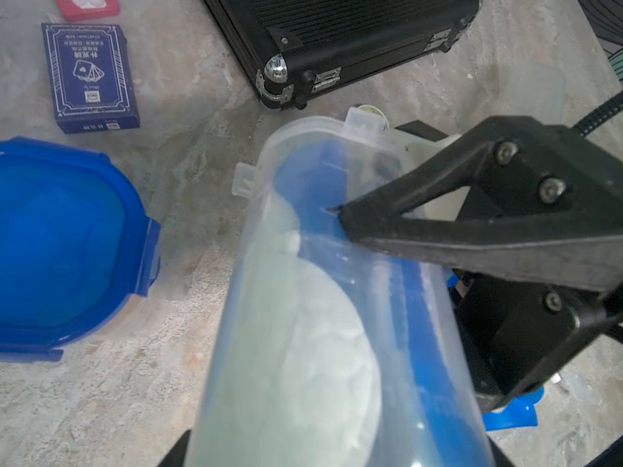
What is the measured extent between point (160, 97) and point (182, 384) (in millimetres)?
247

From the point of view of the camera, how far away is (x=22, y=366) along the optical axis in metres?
0.25

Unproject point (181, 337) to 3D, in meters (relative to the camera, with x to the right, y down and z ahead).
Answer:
(-0.107, 0.081, 0.274)

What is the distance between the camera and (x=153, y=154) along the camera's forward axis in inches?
12.26

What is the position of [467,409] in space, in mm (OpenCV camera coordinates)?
(39, 41, 77)

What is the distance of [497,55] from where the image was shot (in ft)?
1.55

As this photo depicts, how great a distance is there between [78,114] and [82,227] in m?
0.19

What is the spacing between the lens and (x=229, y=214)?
0.31 meters

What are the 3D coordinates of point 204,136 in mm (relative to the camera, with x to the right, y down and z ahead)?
(-102, -87, 328)

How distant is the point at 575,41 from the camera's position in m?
0.54

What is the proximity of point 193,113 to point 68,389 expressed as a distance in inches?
9.53

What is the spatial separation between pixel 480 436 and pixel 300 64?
11.91 inches

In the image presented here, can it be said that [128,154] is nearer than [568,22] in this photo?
Yes

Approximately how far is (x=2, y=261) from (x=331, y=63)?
0.945ft

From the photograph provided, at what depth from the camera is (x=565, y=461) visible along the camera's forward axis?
322mm

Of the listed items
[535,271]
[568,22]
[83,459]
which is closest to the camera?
[535,271]

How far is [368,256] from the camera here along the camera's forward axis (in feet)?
0.32

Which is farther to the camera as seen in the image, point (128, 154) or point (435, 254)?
point (128, 154)

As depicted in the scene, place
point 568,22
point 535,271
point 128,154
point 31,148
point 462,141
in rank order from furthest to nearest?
point 568,22 > point 128,154 > point 31,148 > point 462,141 > point 535,271

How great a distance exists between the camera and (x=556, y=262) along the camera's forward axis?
0.299ft

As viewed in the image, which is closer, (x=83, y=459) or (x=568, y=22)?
(x=83, y=459)

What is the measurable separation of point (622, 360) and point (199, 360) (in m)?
0.49

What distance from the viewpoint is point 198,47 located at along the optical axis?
1.160ft
